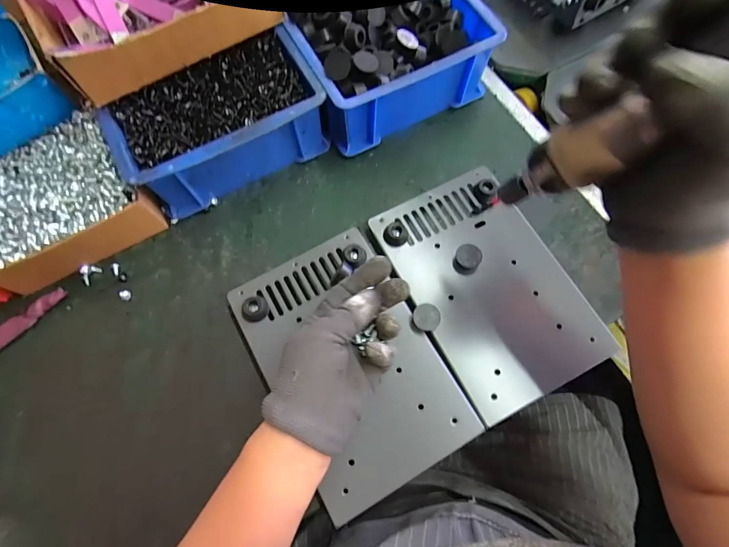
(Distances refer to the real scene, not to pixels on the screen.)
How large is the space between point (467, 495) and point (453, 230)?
0.279m

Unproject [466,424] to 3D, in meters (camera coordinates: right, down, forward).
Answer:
(0.090, 0.132, 0.336)

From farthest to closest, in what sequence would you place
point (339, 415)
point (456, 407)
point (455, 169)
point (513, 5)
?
point (513, 5) → point (455, 169) → point (456, 407) → point (339, 415)

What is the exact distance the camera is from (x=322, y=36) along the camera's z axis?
40.9cm

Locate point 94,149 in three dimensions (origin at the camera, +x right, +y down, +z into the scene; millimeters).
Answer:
(-271, -124, 383)

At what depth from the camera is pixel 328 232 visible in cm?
41.9

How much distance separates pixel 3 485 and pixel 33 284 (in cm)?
18.8

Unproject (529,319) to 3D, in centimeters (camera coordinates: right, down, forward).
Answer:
(16.0, 4.4, 36.9)

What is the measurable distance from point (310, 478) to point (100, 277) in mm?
312

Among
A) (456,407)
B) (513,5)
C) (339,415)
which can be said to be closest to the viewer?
(339,415)

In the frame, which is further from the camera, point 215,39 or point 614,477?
point 614,477

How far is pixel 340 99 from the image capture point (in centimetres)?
37.0

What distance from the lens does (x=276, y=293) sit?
1.246 ft

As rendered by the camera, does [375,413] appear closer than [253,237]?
Yes

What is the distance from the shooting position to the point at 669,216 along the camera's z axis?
0.193 meters

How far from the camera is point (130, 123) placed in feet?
1.235

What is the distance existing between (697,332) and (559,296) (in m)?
0.151

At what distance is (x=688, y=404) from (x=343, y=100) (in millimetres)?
358

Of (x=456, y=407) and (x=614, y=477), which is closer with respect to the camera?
(x=456, y=407)

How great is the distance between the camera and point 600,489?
44.8cm

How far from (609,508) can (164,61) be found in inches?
26.44

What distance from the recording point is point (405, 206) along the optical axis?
41.1 cm

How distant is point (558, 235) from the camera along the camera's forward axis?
16.06 inches
